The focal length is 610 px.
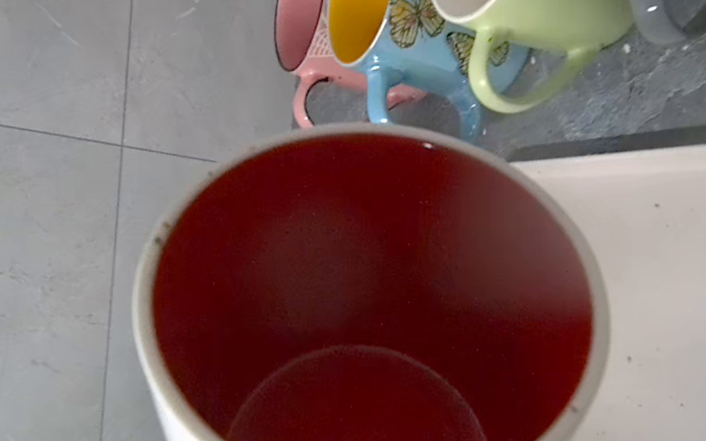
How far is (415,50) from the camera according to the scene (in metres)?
0.371

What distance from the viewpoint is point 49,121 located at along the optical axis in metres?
0.701

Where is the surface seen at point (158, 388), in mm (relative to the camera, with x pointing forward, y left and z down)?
(92, 29, 24)

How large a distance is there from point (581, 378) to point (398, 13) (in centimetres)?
29.0

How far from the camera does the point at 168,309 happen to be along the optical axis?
0.366 ft

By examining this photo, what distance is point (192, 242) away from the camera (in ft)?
0.388

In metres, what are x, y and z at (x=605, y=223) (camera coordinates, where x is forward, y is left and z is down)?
(0.338, -0.144, 0.003)

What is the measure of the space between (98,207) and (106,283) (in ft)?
0.270

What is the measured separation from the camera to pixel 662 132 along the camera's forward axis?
0.318 m

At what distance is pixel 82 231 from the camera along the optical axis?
2.347 ft

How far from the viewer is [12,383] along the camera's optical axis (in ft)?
2.228

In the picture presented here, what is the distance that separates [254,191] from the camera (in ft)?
0.418

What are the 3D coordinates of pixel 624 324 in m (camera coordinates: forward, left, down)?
(0.321, -0.149, 0.055)

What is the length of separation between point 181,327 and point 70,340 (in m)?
0.667

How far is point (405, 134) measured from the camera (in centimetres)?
12.8

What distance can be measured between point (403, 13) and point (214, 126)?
480mm

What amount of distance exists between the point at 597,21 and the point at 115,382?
644 millimetres
